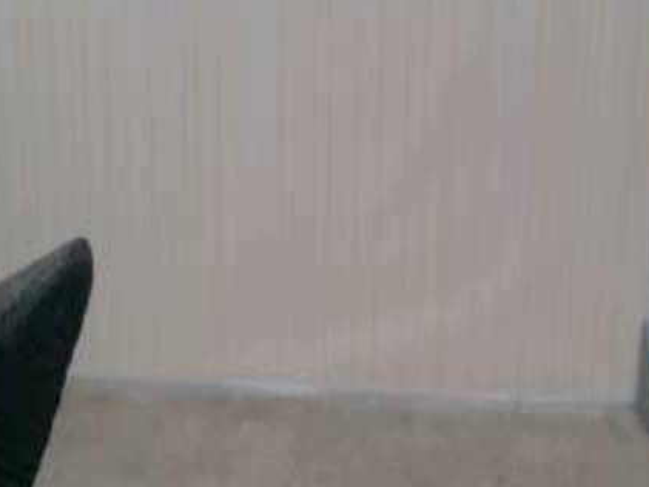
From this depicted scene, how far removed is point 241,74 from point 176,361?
347mm

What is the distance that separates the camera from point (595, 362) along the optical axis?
3.643ft

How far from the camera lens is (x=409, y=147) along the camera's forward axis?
1061 mm

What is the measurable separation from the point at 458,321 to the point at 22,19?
69.8 centimetres

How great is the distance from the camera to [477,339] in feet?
3.669

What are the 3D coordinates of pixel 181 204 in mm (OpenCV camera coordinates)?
(-208, -44, 1106)

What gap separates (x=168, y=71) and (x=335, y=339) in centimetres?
37.8

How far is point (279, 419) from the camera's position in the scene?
3.514ft

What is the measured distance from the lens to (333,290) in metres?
1.118

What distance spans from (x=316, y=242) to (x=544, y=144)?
13.39 inches

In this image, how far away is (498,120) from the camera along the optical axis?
1043mm

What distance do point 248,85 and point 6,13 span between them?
0.345 meters

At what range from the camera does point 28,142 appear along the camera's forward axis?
3.617ft

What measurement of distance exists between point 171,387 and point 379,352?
0.317m

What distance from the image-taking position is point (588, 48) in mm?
1011

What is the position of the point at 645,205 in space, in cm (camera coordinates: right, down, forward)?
(45.2, -4.1, 105.2)

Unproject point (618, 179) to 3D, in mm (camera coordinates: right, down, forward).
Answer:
(413, -68, 1047)

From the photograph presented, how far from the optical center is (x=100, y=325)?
45.81 inches
